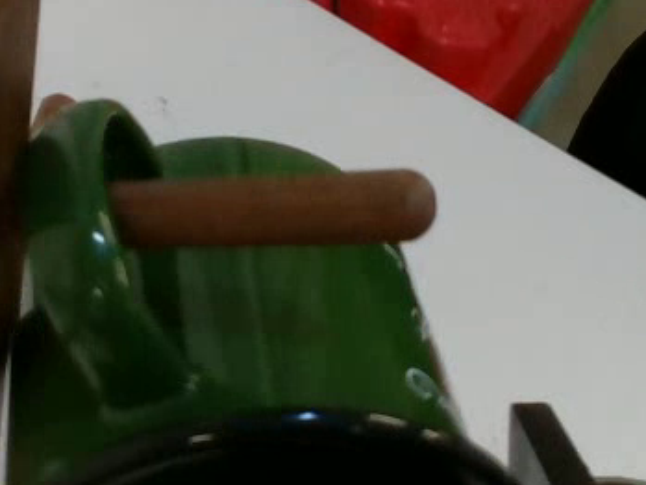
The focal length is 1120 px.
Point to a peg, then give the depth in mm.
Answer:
(274, 208), 140 mm

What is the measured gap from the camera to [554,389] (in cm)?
53.0

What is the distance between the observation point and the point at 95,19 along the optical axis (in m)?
0.613

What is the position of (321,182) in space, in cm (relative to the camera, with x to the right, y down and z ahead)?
(0.0, -0.8, 14.0)

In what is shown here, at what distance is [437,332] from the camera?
1.756 ft

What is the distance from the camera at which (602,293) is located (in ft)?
1.905

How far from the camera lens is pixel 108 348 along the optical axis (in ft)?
0.451

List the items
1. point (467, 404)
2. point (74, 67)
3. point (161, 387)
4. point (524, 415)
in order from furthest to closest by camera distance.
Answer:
point (74, 67)
point (467, 404)
point (524, 415)
point (161, 387)

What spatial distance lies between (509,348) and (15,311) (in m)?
0.387

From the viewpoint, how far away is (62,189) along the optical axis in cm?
14.6

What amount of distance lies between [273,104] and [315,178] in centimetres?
47.2

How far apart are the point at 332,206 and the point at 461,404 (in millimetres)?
385

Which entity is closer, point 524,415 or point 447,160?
point 524,415

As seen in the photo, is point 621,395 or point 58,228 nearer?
point 58,228

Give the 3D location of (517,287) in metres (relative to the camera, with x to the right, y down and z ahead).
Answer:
(0.098, 0.023, 0.567)

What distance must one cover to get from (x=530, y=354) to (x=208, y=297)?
41.0 cm

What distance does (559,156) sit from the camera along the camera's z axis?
64.3 cm

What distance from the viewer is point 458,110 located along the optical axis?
64.6cm
